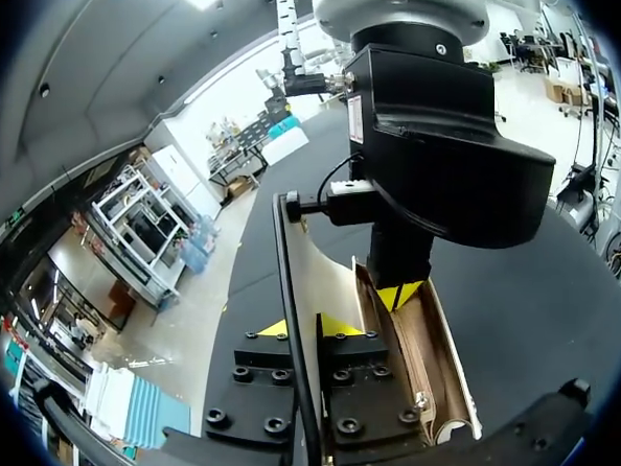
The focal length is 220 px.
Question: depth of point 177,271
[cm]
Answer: about 329.6 centimeters

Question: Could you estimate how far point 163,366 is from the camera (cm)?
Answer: about 174.6 centimeters

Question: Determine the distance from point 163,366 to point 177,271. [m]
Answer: about 1.880 meters

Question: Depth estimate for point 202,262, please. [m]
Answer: about 3.012 meters

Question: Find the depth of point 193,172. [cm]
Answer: about 465.2 centimeters

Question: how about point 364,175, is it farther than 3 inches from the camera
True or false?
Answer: true

